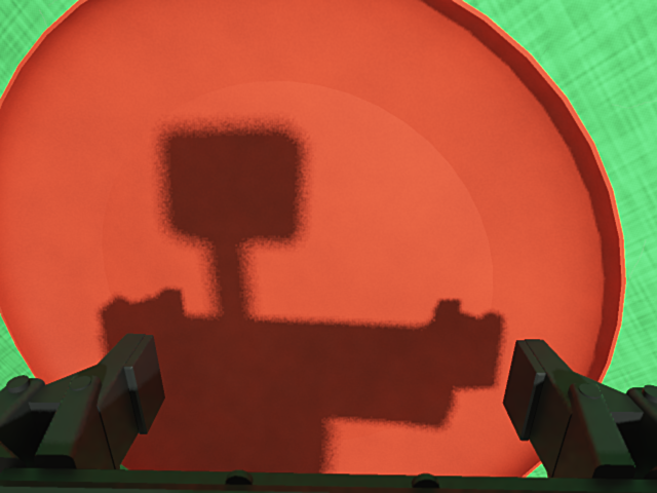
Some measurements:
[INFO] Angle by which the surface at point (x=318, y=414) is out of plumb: 90 degrees
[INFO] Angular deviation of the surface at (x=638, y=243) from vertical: 90 degrees
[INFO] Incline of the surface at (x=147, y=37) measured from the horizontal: 26 degrees
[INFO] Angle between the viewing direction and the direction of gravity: 24 degrees
